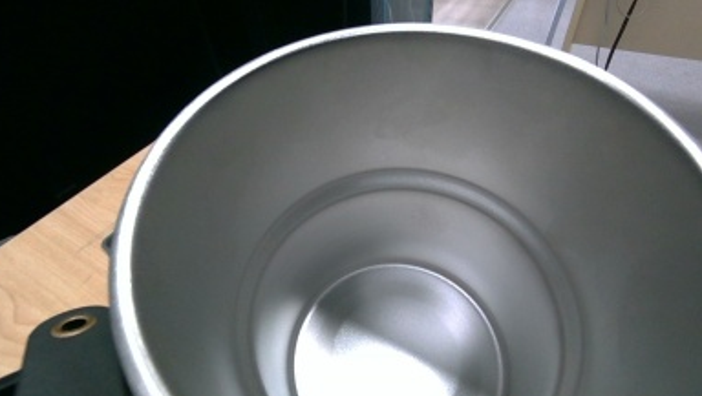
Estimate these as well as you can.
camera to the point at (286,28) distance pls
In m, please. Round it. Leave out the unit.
1.41

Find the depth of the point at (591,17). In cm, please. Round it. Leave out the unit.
118

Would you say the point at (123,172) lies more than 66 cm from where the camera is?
Nope.

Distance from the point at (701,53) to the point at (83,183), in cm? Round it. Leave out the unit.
168

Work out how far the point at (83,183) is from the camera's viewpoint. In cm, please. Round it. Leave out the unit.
103

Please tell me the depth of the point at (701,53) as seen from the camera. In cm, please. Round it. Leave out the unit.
106

